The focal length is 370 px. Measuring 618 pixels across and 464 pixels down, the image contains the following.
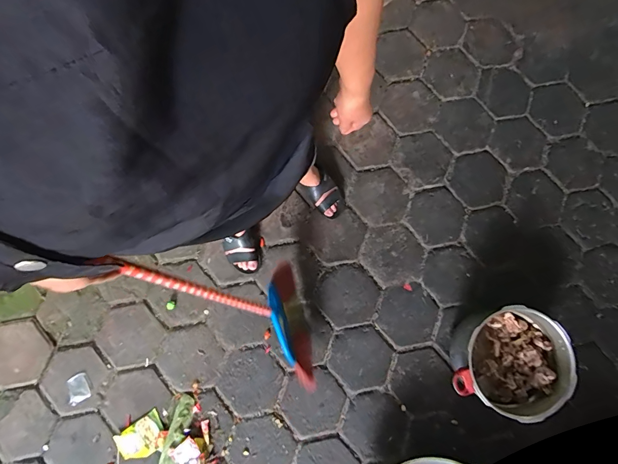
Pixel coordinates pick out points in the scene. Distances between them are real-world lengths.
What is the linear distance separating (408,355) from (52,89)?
3.907 ft

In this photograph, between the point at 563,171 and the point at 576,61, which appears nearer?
the point at 563,171

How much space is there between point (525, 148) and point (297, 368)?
1.071m

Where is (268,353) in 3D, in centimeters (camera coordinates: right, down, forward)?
(-12.9, 38.3, 116.7)

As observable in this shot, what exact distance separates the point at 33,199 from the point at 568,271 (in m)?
1.431

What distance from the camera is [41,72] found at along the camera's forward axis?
13.2 centimetres

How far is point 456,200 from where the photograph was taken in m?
1.272

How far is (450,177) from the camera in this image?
128.6 centimetres

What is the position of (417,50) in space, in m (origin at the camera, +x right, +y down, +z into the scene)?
(0.401, -0.670, 1.364)

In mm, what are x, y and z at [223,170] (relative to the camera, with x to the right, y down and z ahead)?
(-54, -39, 233)

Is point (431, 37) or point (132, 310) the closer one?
point (132, 310)

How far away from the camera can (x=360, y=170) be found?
1270mm

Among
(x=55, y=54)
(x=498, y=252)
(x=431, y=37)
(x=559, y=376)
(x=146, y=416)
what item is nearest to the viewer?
(x=55, y=54)

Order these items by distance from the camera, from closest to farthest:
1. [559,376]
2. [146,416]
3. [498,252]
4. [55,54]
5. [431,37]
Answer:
[55,54], [559,376], [146,416], [498,252], [431,37]

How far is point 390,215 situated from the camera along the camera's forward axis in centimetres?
125.3

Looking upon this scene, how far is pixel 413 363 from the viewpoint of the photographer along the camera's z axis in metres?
1.162

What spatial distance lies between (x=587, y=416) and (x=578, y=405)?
3.7 cm

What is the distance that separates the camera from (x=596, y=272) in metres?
1.212

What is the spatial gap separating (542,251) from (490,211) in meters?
0.209

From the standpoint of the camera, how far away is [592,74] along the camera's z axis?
4.536 feet

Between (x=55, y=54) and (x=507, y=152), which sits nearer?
(x=55, y=54)

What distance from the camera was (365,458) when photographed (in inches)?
43.57

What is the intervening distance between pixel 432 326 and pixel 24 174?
47.06 inches
